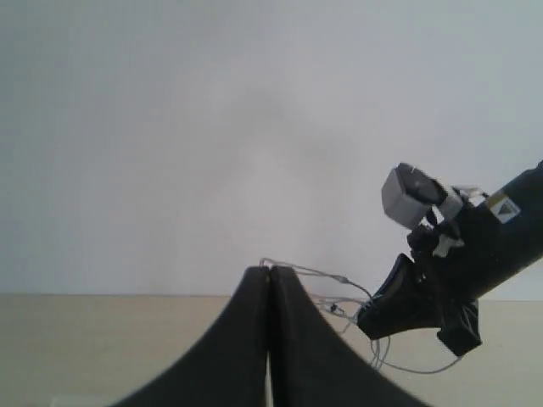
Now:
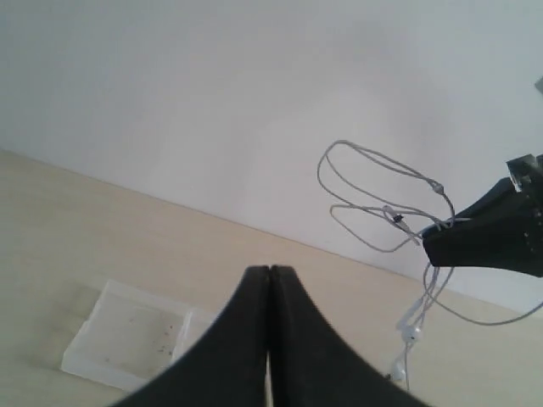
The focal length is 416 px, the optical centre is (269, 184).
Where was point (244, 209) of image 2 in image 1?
[176, 283]
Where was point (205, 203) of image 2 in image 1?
[138, 288]
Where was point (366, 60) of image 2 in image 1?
[246, 135]
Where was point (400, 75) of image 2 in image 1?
[278, 140]
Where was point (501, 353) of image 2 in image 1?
[423, 349]
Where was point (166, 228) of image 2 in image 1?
[103, 325]
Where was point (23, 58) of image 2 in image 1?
out of view
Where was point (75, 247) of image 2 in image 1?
[18, 373]
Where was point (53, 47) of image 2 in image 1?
out of view
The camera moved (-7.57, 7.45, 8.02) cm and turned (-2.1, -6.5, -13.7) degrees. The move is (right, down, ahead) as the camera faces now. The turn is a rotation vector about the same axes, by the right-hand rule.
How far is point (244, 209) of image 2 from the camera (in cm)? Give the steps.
Same point in image 1: (176, 283)
Lens distortion: small
With the camera's turn undone = (176, 283) rotated by (2.1, 6.5, 13.7) degrees = (206, 247)
Disparity in x = 206 - 244 = -38 px
Pixels from centre = 206 - 269 = -63 px
Depth = (focal length * move right - pixels from centre * move ahead) / disparity = (416 * (-7.57) - (-63) * 8.02) / (-38) = (-3149.12 - (-505.26)) / (-38) = -2643.86 / (-38) = 69.6 cm
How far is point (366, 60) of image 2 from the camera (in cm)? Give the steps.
Same point in image 1: (246, 135)
Lens distortion: small
With the camera's turn undone = (246, 135) rotated by (2.1, 6.5, 13.7) degrees = (307, 121)
Disparity in y = 121 - 60 = 61 px
Pixels from centre = 121 - 184 = -63 px
Depth = (focal length * move down - pixels from centre * move ahead) / disparity = (416 * 7.45 - (-63) * 8.02) / 61 = (3099.2 - (-505.26)) / 61 = 3604.46 / 61 = 59.1 cm
